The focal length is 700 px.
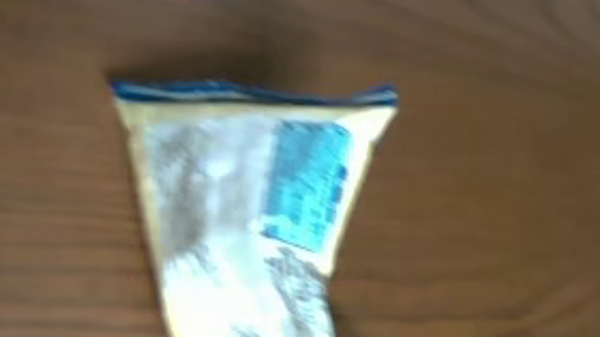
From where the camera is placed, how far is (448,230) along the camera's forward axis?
1.542ft

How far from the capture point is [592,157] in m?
0.577

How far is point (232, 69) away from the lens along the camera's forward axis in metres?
0.398

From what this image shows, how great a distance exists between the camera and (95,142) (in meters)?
0.351

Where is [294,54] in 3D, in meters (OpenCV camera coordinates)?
(-0.001, -0.065, 0.421)

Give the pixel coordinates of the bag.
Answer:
[260,286]

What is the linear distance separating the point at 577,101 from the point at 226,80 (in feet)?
1.074

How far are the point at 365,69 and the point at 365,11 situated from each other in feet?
0.123

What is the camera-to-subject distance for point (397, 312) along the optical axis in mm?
436

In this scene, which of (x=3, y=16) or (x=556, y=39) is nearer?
(x=3, y=16)

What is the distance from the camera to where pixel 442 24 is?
494mm

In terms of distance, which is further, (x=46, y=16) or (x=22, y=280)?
(x=46, y=16)

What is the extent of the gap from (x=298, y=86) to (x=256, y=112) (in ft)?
0.306

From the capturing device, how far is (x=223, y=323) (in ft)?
1.079

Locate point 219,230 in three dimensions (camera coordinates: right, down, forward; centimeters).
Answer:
(-3.5, 2.9, 32.2)

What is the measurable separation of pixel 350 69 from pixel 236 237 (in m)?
0.166

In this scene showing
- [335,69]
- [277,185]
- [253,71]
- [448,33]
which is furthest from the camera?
[448,33]

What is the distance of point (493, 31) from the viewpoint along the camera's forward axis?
0.523 metres
